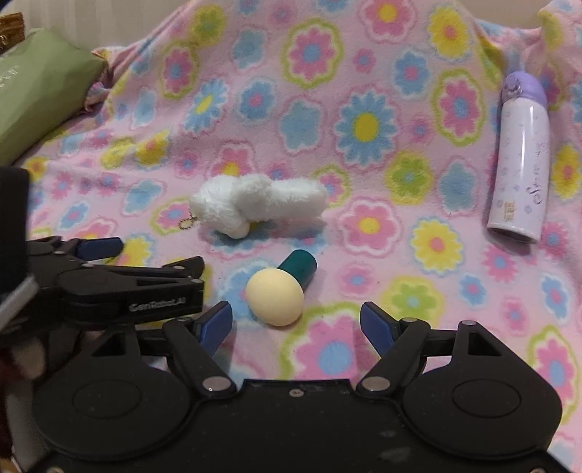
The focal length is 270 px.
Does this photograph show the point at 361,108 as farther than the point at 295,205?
Yes

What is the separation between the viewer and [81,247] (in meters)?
0.176

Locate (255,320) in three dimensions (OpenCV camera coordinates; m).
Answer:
(-0.029, 0.055, 0.178)

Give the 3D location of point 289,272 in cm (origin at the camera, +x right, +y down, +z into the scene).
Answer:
(-0.6, 2.1, 17.8)

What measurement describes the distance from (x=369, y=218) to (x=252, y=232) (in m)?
0.111

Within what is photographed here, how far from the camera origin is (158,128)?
0.307 m

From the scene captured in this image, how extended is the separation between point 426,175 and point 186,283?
0.795ft

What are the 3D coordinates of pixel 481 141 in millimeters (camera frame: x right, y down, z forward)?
(197, -105, 230)

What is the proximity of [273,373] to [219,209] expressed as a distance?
128 millimetres

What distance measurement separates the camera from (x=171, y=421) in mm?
41

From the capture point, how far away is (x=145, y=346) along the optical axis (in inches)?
3.15

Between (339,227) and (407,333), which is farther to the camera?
(339,227)

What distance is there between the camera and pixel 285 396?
5.4cm

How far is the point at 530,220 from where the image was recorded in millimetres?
185

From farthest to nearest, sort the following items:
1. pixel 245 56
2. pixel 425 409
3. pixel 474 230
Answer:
pixel 245 56 → pixel 474 230 → pixel 425 409

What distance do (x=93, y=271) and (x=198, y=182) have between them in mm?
198

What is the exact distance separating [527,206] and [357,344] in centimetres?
20.3

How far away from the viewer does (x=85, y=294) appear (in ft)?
0.297

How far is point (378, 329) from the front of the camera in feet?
0.356

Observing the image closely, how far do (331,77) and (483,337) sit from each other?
0.267m

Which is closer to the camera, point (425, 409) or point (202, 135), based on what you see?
point (425, 409)

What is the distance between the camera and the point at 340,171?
27.6 cm

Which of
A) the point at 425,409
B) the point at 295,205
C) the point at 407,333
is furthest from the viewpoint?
the point at 295,205
